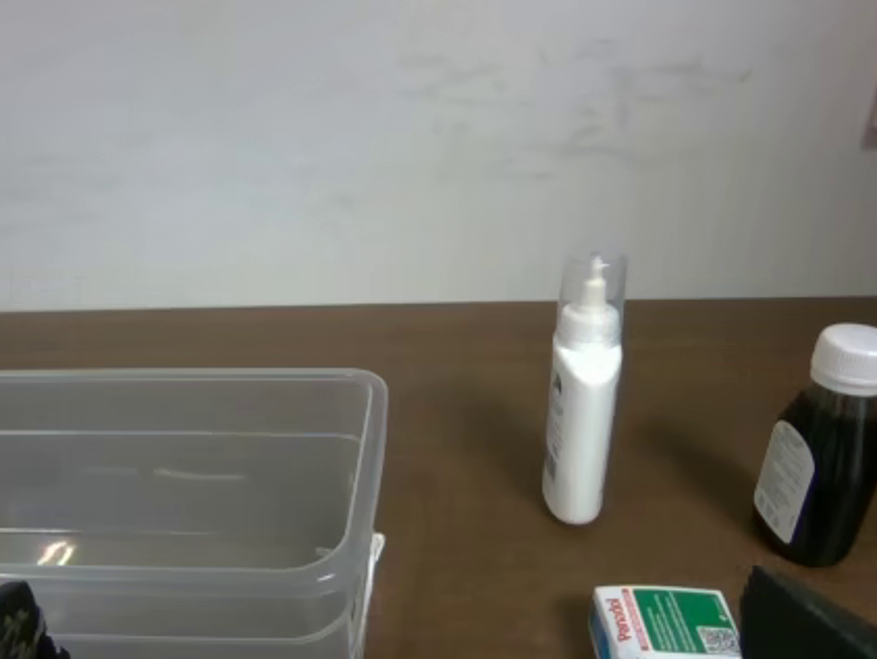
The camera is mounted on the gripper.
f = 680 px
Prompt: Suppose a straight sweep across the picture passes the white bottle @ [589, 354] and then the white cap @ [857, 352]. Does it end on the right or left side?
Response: right

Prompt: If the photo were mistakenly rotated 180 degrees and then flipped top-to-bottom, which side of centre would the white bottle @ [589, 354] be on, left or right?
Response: left

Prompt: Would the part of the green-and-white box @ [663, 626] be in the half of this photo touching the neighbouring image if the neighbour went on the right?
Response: yes

